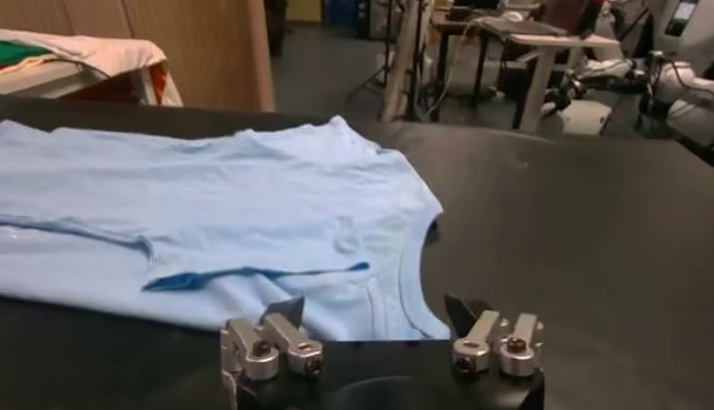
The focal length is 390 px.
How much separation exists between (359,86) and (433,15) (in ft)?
4.634

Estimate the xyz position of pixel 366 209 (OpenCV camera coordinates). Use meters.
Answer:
(0.009, 0.005, 0.383)

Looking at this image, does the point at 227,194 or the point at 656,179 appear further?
the point at 656,179

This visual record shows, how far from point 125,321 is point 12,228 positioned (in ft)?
0.604

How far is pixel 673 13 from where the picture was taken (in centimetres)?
142.3

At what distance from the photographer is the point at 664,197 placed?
421mm

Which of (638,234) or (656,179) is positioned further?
(656,179)

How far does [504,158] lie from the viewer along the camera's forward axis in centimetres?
49.8

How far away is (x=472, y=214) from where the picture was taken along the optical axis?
385 mm

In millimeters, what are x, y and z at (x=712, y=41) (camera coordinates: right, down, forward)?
(1215, -558, 1325)

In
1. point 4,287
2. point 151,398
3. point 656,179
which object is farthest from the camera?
point 656,179

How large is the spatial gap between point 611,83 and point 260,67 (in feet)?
4.187

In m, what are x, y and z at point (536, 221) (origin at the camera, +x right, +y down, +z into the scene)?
(0.176, 0.016, 0.378)

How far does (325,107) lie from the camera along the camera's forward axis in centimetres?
324.6

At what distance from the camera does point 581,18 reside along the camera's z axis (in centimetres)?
137.3

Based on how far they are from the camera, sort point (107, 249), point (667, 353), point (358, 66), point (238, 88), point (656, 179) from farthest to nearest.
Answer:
point (358, 66) > point (238, 88) > point (656, 179) > point (107, 249) > point (667, 353)

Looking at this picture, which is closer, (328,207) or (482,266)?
(482,266)

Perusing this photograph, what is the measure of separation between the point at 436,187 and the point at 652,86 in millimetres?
1148

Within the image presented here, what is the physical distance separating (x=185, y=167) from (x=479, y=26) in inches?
65.24

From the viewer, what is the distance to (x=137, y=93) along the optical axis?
3.935 ft

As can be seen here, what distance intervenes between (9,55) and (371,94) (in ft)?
9.686

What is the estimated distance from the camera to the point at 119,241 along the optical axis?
0.332m

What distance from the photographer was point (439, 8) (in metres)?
2.420
